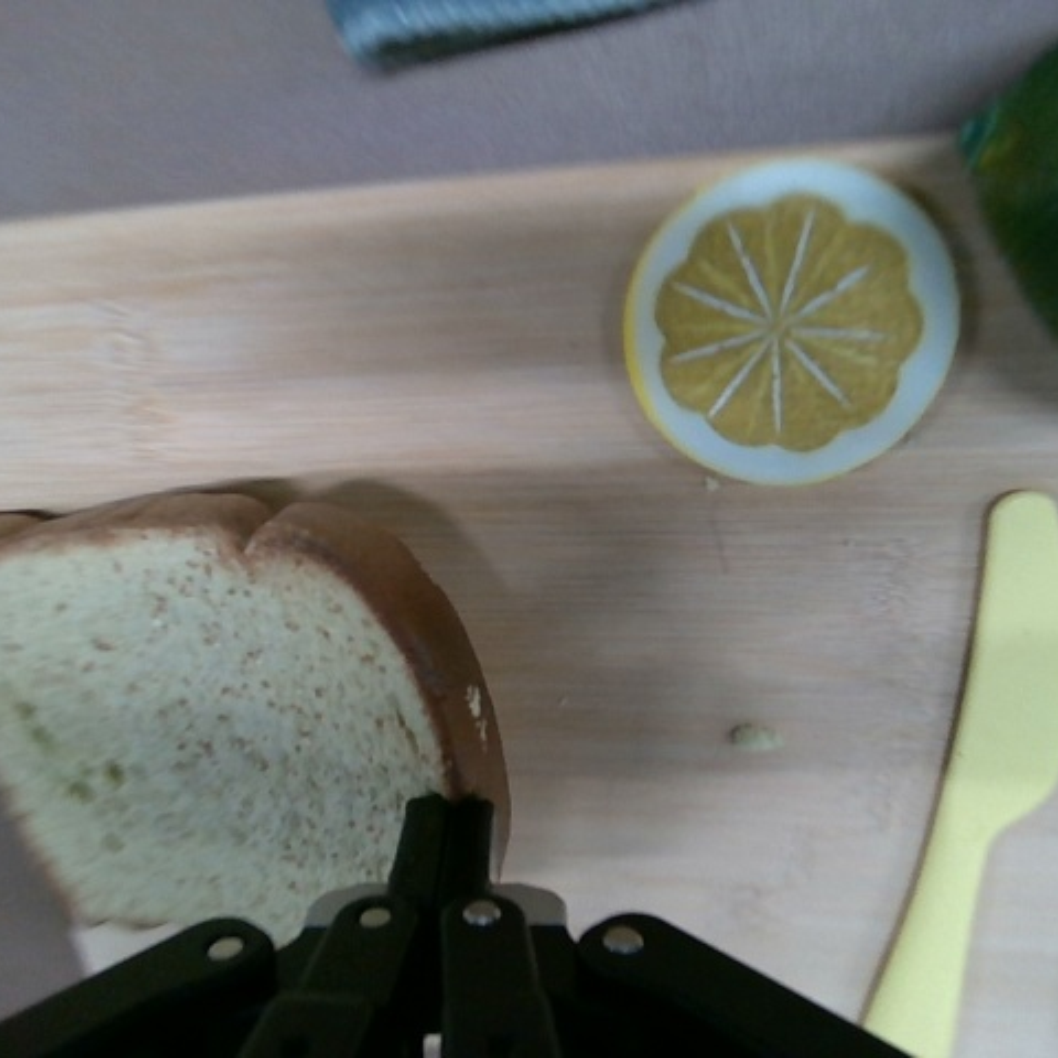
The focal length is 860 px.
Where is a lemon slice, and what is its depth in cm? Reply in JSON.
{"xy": [794, 298], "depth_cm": 15.2}
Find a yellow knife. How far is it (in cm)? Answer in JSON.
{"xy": [1023, 655], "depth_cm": 17.3}
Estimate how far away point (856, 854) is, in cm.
20.1
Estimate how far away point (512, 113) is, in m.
0.161
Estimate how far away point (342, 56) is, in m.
0.162
